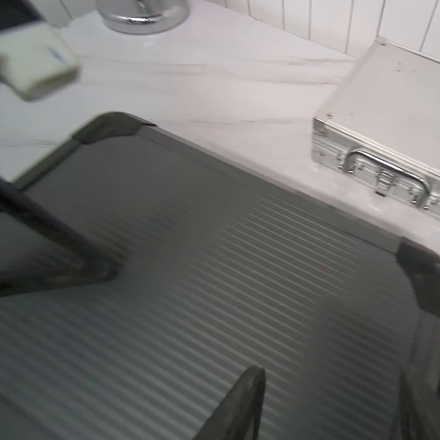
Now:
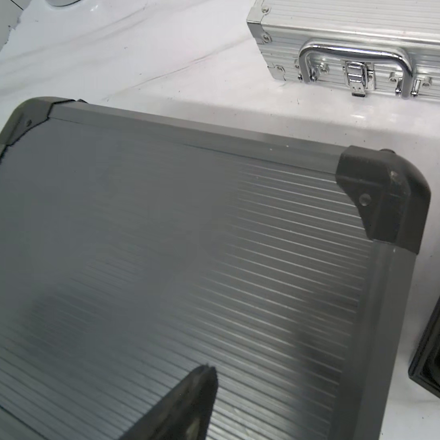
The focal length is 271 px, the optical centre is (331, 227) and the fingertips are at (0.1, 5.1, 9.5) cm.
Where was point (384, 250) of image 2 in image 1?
[430, 320]
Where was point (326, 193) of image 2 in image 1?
[385, 265]
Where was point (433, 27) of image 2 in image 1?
out of view
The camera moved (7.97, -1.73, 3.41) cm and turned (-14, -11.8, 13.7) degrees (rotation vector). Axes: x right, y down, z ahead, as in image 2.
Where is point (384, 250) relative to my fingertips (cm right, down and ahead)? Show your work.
Match in image 1: (430, 320)
Lens distortion: small
Without the rotation = (430, 320) rotated by (14, 11.8, -13.7) degrees = (506, 223)
Parallax in x = 506 - 384 = 122 px
Pixels from centre = 506 - 331 = 175 px
Depth = (focal length · move right - pixels from centre · move ahead) / parallax = (271 · 7.97 - 175 · 3.41) / 122 = (2159.87 - 596.75) / 122 = 1563.12 / 122 = 12.8 cm
Right of the camera = (x - centre x) · depth / focal length = (384 - 331) · 12.8 / 271 = 2.5 cm
Down from the camera = (y - centre y) · depth / focal length = (250 - 227) · 12.8 / 271 = 1.1 cm
Offset = (right, down, depth) - fingertips = (2.5, 1.1, 12.8) - (0.1, 5.1, 9.5) = (2.4, -4.0, 3.3) cm
Between the fingers? no
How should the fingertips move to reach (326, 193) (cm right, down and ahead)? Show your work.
Match in image 1: (385, 265)
Lens distortion: small
Without the rotation = (385, 265) rotated by (14, 11.8, -13.7) degrees = (446, 177)
Parallax in x = 446 - 326 = 120 px
Pixels from centre = 446 - 331 = 115 px
Depth = (focal length · move right - pixels from centre · move ahead) / parallax = (271 · 7.97 - 115 · 3.41) / 120 = (2159.87 - 392.15) / 120 = 1767.72 / 120 = 14.7 cm
Right of the camera ≈ -0.3 cm
Down from the camera ≈ -1.7 cm
Offset = (right, down, depth) - fingertips = (-0.3, -1.7, 14.7) - (0.1, 5.1, 9.5) = (-0.4, -6.8, 5.2) cm
Between the fingers? no
